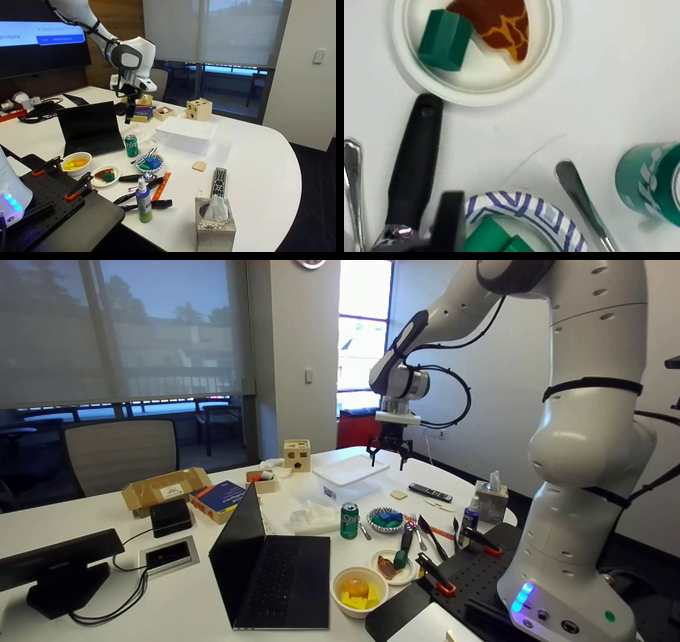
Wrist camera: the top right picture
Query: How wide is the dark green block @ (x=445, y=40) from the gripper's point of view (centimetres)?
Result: 3.8
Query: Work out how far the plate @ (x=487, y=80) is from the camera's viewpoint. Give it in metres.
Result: 0.441
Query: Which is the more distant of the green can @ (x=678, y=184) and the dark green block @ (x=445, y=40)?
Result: dark green block
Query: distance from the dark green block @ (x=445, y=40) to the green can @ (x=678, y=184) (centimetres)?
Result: 21.2
